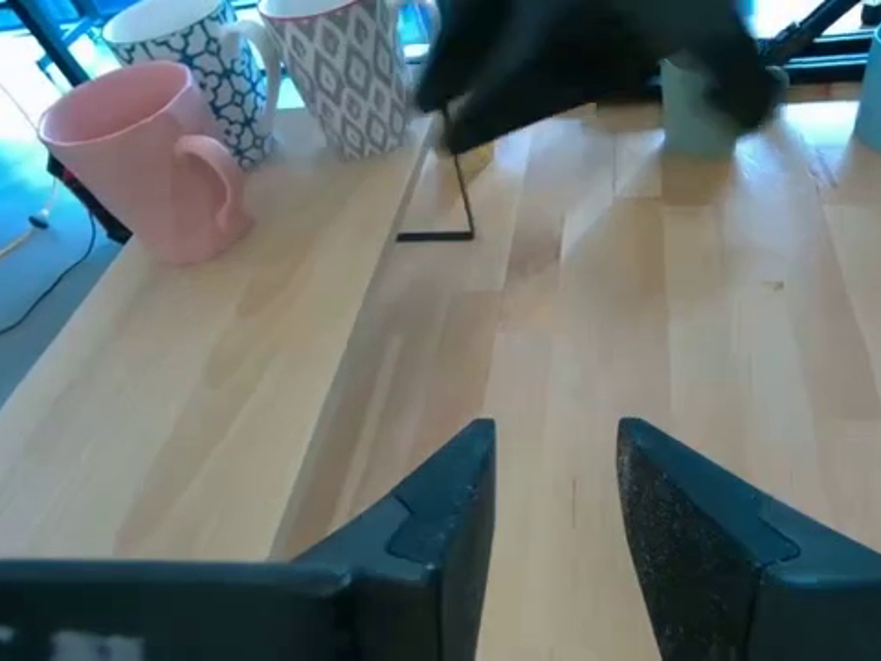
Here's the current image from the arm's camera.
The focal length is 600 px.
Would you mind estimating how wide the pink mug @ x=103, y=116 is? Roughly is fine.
About 0.09 m

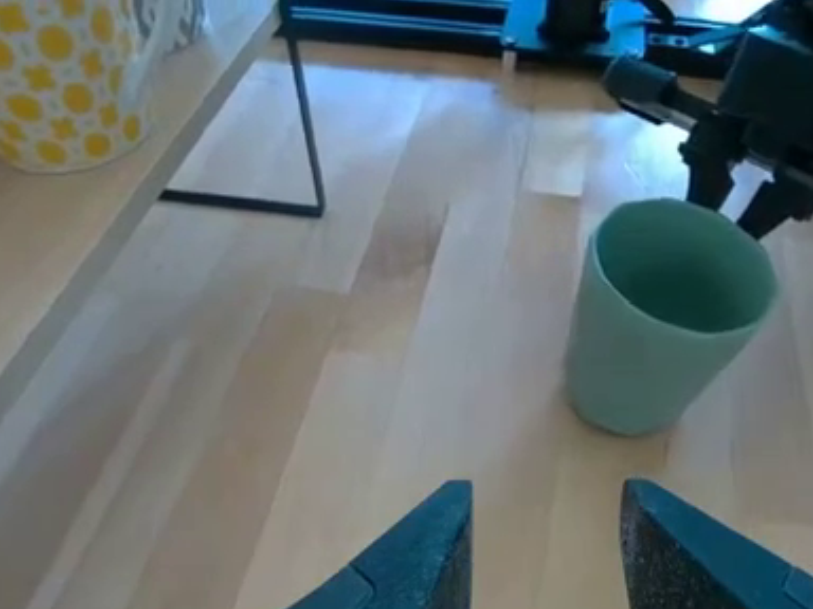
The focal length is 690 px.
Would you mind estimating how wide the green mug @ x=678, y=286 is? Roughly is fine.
About 0.08 m

